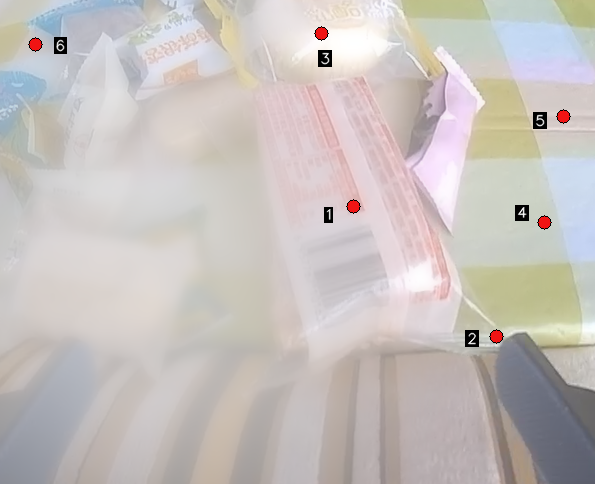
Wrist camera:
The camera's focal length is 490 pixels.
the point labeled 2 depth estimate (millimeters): 174
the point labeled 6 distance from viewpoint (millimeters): 307
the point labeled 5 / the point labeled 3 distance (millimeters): 135
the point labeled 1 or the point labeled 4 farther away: point labeled 4
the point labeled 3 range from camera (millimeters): 199
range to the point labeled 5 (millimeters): 223
